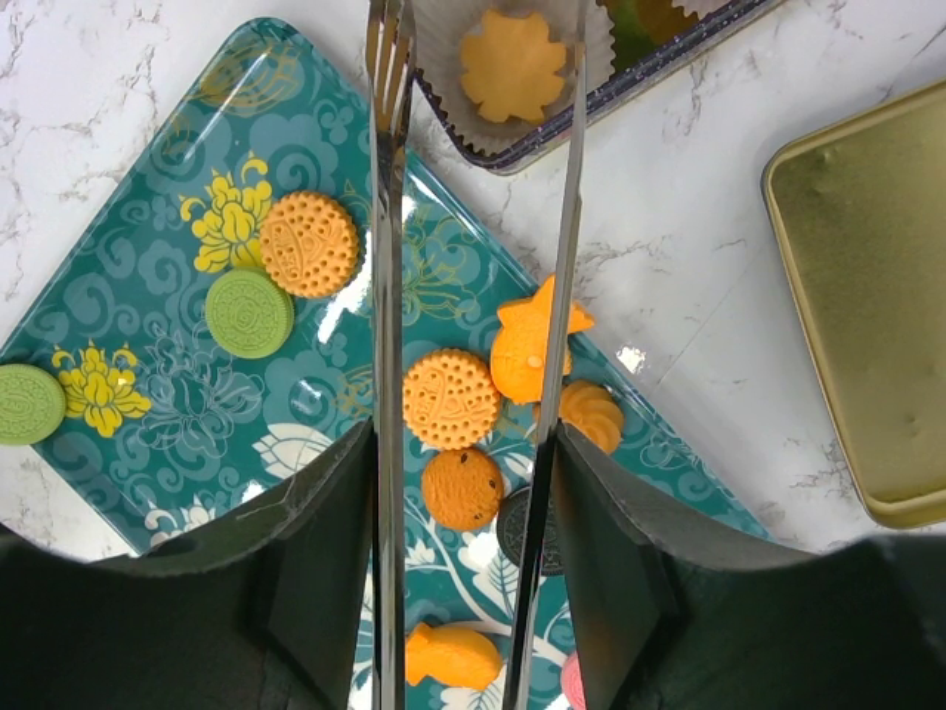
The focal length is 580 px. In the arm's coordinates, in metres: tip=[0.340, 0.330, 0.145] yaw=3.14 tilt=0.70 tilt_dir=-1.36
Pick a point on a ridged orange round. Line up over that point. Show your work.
Ridged orange round: pixel (451, 398)
Going straight down, the gripper lands at: (507, 360)
Error right in the image ~ -0.027 m
Error up in the image ~ -0.021 m
Image right, in the arm's axes = (cos(yaw), sin(yaw)) = (cos(3.14), sin(3.14)) = (-1.000, 0.002)
Image up, in the arm's axes = (-sin(yaw), cos(yaw)) = (-0.002, -1.000)
Move = error right * image right + error up * image up = -0.027 * (-1.000, 0.002) + (-0.021) * (-0.002, -1.000) = (0.027, 0.021) m
New position = tip + move = (0.340, 0.330) + (0.027, 0.021) = (0.367, 0.351) m
Length of the move = sqrt(0.027**2 + 0.021**2) = 0.034 m
Lined up to begin with (within 0.02 m)? 0.034 >= 0.02, so no
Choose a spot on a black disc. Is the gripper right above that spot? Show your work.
Black disc: pixel (510, 524)
Going straight down, the gripper lands at: (507, 360)
Error right in the image ~ 0.001 m
Error up in the image ~ -0.082 m
Image right, in the arm's axes = (cos(yaw), sin(yaw)) = (cos(3.14), sin(3.14)) = (-1.000, 0.002)
Image up, in the arm's axes = (-sin(yaw), cos(yaw)) = (-0.002, -1.000)
Move = error right * image right + error up * image up = 0.001 * (-1.000, 0.002) + (-0.082) * (-0.002, -1.000) = (-0.001, 0.082) m
New position = tip + move = (0.340, 0.330) + (-0.001, 0.082) = (0.339, 0.412) m
Length of the move = sqrt((-0.001)**2 + 0.082**2) = 0.082 m
Lined up (within 0.02 m)? 0.082 >= 0.02, so no
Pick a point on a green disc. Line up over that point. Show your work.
Green disc: pixel (31, 392)
Going straight down, the gripper lands at: (507, 360)
Error right in the image ~ -0.260 m
Error up in the image ~ -0.027 m
Image right, in the arm's axes = (cos(yaw), sin(yaw)) = (cos(3.14), sin(3.14)) = (-1.000, 0.002)
Image up, in the arm's axes = (-sin(yaw), cos(yaw)) = (-0.002, -1.000)
Move = error right * image right + error up * image up = -0.260 * (-1.000, 0.002) + (-0.027) * (-0.002, -1.000) = (0.260, 0.026) m
New position = tip + move = (0.340, 0.330) + (0.260, 0.026) = (0.600, 0.356) m
Length of the move = sqrt(0.260**2 + 0.026**2) = 0.261 m
Lined up to begin with (within 0.02 m)? 0.261 >= 0.02, so no
